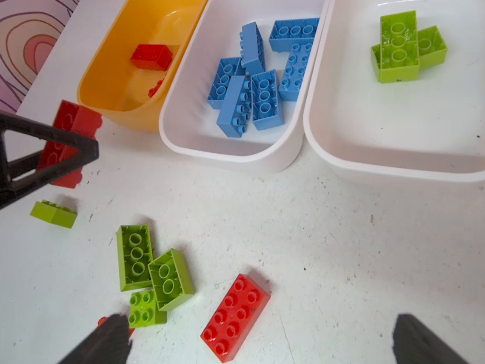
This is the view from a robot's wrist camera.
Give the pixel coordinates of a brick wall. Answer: Not in this picture
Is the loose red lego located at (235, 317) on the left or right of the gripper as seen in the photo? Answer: left
